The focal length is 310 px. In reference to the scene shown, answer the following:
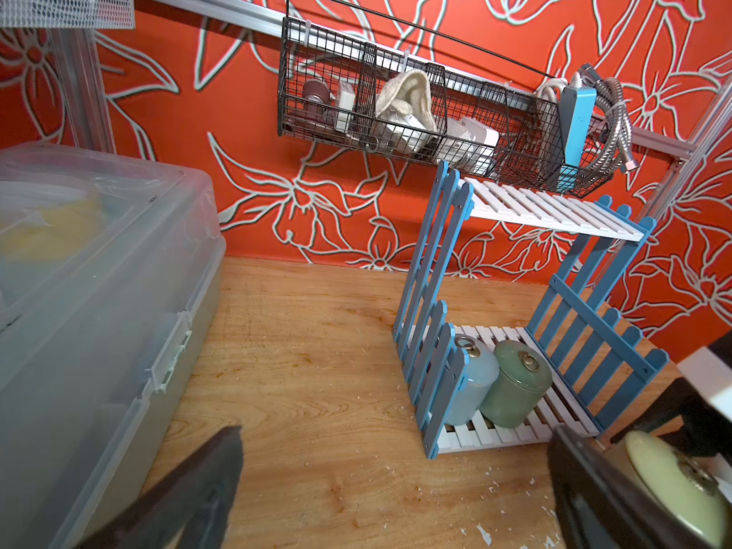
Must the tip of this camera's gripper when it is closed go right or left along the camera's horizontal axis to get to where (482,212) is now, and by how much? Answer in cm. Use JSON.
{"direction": "right", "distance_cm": 12.2}

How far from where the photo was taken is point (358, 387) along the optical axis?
45.0 cm

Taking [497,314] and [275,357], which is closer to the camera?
[275,357]

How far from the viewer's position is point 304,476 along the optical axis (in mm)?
350

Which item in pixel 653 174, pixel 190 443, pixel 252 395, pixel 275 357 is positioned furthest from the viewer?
pixel 653 174

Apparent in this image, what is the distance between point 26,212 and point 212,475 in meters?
0.32

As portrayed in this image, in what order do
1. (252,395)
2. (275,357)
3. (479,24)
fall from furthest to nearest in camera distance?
1. (479,24)
2. (275,357)
3. (252,395)

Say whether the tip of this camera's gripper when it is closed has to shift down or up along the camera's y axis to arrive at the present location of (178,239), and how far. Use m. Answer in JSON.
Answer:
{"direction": "up", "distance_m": 0.083}

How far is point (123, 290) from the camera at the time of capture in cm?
26.4

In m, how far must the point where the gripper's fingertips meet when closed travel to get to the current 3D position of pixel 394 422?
0.35

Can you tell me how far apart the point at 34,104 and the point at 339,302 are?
0.51m

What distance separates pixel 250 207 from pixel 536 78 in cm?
60.1

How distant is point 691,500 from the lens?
198 mm

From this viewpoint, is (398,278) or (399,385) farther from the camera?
(398,278)

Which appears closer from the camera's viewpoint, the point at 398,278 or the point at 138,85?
the point at 138,85

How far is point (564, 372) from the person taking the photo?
1.783 feet

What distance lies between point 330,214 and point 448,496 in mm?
491

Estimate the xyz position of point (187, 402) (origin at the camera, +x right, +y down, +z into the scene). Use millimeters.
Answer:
(-212, 143, 393)

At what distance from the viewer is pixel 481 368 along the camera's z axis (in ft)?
1.22

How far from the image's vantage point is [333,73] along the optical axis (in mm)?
505

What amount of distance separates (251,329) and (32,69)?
440 mm

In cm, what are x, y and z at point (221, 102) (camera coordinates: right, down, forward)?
(-23.2, -26.2, 51.4)

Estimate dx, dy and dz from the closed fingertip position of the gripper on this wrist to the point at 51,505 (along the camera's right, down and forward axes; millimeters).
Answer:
(-201, 85, 115)

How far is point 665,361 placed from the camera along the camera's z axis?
36.7cm

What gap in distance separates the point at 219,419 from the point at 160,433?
0.199 feet

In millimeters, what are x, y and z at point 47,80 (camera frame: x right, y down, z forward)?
(-443, -254, 463)

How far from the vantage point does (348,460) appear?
370 mm
